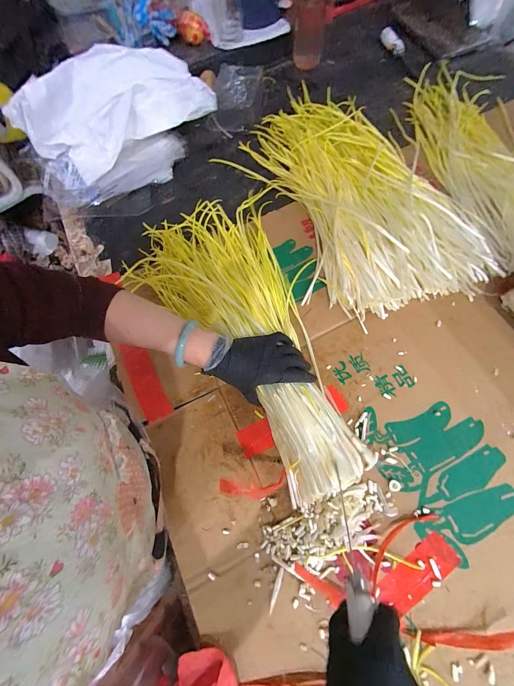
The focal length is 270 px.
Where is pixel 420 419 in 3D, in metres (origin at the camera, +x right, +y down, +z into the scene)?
(0.257, 0.121, 0.417)

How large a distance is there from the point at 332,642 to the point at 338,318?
0.402m

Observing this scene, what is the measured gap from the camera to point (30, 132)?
56.8 centimetres

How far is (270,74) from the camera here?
0.720 meters

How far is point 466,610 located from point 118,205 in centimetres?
90.6

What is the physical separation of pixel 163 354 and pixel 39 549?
0.339 meters

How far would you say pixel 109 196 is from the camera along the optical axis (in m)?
0.593

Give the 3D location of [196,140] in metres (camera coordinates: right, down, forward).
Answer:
(-0.144, -0.478, 0.629)

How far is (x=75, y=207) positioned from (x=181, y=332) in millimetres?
475

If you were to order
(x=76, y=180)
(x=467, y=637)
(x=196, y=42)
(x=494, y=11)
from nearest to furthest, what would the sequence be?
(x=467, y=637)
(x=76, y=180)
(x=196, y=42)
(x=494, y=11)

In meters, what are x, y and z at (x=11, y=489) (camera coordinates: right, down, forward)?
(-0.145, 0.087, 0.158)

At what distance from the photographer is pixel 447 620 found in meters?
0.339

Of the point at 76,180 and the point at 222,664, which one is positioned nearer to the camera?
the point at 222,664

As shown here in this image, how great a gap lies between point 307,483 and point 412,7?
1071 mm

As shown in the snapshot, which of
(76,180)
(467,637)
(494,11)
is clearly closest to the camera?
(467,637)

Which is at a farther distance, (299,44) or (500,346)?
(299,44)

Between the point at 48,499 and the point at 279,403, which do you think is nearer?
the point at 48,499

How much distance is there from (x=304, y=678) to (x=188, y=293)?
1.817 ft

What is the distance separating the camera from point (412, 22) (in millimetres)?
658

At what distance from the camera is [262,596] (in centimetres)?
35.9

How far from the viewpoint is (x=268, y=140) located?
628mm

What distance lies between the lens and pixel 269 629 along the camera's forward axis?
34.8cm

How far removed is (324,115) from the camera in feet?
1.948
